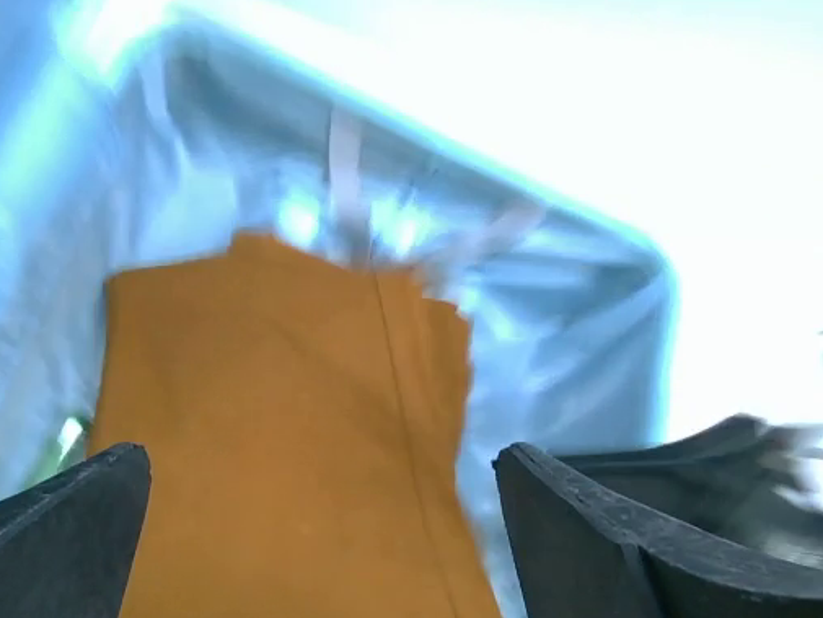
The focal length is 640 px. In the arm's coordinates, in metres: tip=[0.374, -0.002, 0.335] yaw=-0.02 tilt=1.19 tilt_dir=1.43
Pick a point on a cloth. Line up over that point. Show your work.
Cloth: pixel (289, 507)
Where the gripper would land: (227, 525)
Offset right in the picture ≈ 0.037 m
Offset up in the picture ≈ 0.012 m
Picture right, in the arm's axes = (cos(yaw), sin(yaw)) = (cos(-0.02), sin(-0.02)) = (1.000, -0.020)
Picture up, in the arm's axes = (-sin(yaw), cos(yaw)) = (0.020, 1.000)
Move = offset right × picture right + offset up × picture up = 0.037 × (1.000, -0.020) + 0.012 × (0.020, 1.000) = (0.037, 0.011) m
New position = tip + move = (0.374, -0.002) + (0.037, 0.011) = (0.411, 0.009) m
Distance to move = √(0.037² + 0.011²) = 0.039 m
Lined up before moving (within 0.02 m)? 0.039 ≥ 0.02, so no
